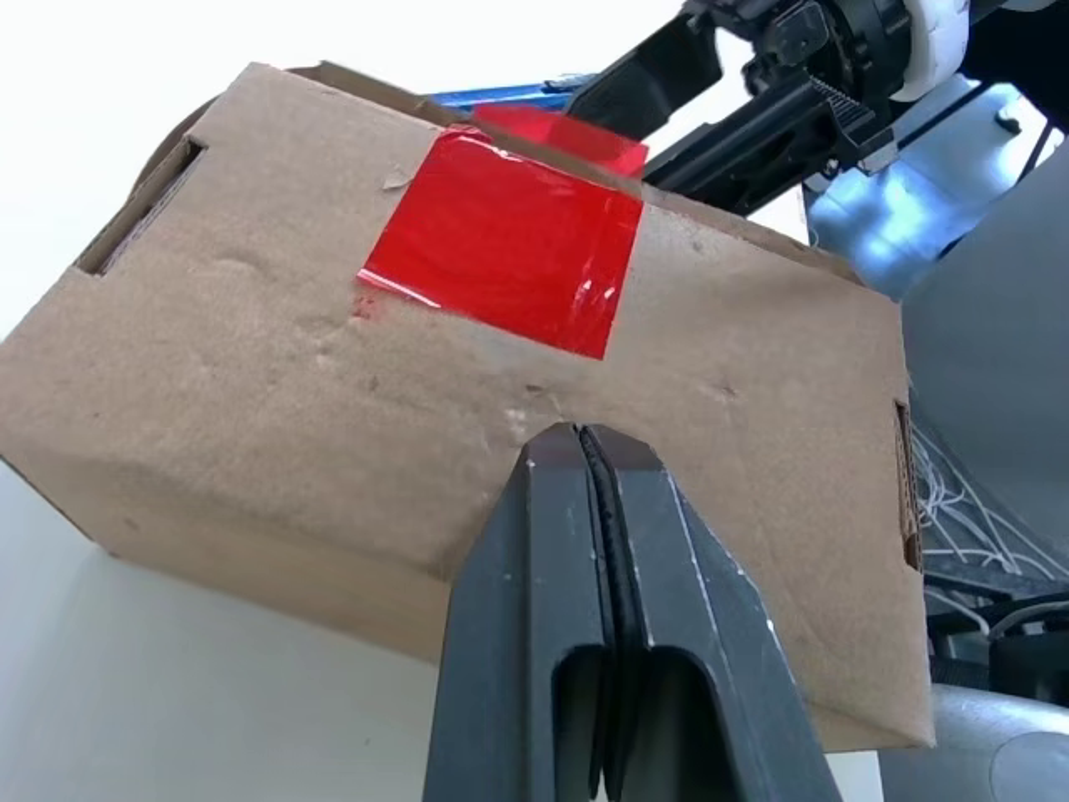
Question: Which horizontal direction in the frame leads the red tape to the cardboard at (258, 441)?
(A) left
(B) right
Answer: A

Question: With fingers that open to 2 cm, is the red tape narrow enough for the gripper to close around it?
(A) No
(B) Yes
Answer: A

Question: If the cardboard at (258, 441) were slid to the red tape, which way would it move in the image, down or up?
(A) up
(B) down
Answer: A

